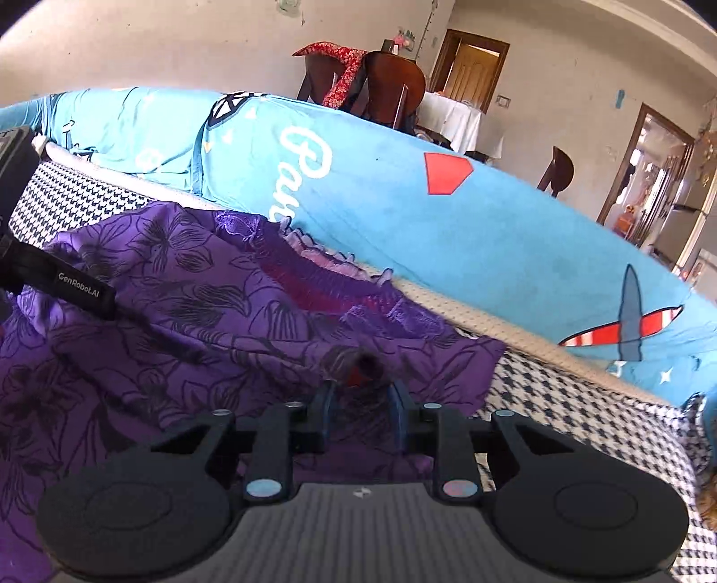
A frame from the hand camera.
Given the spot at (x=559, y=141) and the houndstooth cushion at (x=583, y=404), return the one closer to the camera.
The houndstooth cushion at (x=583, y=404)
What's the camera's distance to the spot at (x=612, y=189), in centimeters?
271.8 cm
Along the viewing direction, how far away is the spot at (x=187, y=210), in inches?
13.5 in
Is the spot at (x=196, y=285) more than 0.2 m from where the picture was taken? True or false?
True
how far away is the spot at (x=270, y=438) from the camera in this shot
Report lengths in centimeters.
7.5 cm
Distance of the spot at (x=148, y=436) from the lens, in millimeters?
164 mm
